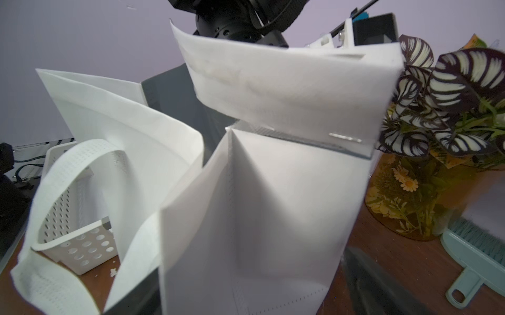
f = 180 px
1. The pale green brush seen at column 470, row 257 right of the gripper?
Yes
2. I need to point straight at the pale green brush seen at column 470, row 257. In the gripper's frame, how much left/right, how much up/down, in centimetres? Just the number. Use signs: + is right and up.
34.9, -18.2
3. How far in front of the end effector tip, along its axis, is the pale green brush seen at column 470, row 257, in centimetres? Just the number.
13.4
